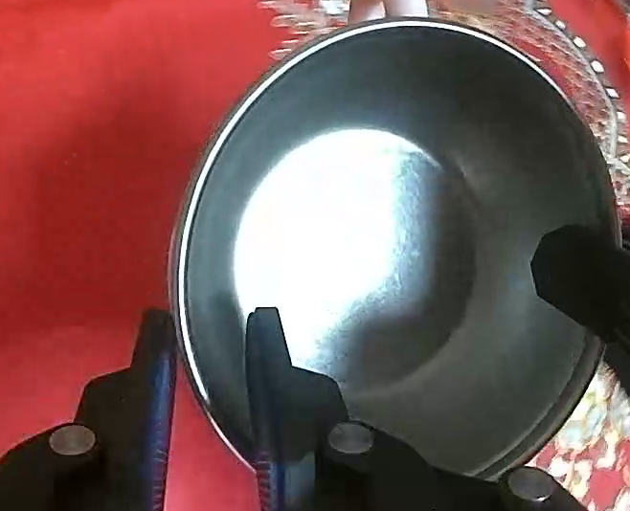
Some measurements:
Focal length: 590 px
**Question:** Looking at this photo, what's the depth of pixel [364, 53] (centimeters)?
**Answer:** 13.0 cm

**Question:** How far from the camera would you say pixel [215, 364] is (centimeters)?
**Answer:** 12.4 cm

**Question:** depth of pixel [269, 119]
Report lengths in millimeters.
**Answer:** 130 mm

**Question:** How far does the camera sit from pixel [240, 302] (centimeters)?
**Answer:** 13.8 cm

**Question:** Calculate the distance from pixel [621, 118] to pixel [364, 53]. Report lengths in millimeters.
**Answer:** 281 mm

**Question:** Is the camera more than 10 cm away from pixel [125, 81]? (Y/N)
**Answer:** Y

